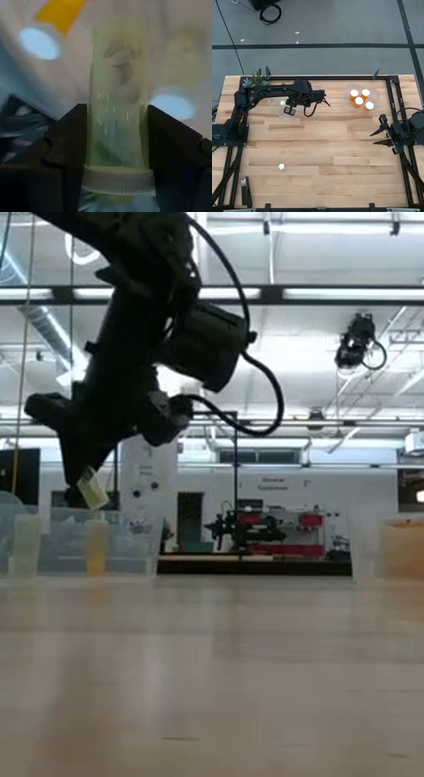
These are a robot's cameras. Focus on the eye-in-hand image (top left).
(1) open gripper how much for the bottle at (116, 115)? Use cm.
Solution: roughly 2.3 cm
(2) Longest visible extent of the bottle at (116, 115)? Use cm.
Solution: roughly 6.6 cm
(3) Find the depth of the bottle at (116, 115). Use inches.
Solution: roughly 3.8 in
